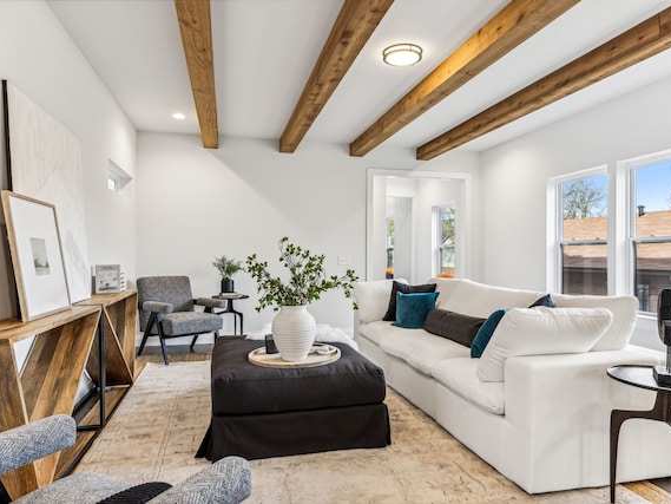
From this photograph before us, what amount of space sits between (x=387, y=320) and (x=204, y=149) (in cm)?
316

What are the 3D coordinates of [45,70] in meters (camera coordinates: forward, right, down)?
(2.80, -1.78, -1.11)

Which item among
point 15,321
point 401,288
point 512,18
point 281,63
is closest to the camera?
point 15,321

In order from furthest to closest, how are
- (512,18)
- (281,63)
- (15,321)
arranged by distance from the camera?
(281,63) > (512,18) > (15,321)

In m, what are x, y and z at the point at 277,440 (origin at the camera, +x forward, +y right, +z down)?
(2.44, -0.31, 1.01)

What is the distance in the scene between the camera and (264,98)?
4351 millimetres

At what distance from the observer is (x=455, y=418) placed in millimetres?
2630

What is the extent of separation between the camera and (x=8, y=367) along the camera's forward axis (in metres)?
1.69

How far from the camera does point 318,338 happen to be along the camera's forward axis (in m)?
3.64

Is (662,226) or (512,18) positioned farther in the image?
(662,226)

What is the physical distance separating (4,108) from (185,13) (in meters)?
1.03

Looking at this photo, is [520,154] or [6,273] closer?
[6,273]

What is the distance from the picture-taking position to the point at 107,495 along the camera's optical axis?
1195 mm

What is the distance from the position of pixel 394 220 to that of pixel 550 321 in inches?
277

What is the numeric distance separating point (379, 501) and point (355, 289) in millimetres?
2574

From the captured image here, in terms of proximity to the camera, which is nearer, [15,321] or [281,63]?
[15,321]

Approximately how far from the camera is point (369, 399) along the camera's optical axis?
2.55 m

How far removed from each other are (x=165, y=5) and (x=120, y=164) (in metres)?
2.33

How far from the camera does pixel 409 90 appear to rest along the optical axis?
4.13 m

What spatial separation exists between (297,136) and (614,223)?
3.35 m

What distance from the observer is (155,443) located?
264cm

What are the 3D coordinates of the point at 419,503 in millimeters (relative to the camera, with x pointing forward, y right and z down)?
(2010, 370, 1110)

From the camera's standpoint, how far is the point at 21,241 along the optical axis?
2243 millimetres
